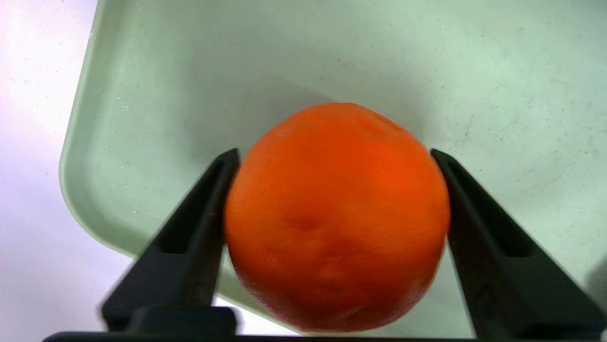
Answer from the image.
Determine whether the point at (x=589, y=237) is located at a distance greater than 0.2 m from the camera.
Nope

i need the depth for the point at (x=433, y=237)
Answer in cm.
8 cm

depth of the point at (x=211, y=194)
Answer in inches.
4 in

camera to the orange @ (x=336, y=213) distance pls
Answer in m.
0.07 m

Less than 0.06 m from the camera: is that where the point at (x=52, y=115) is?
Nope

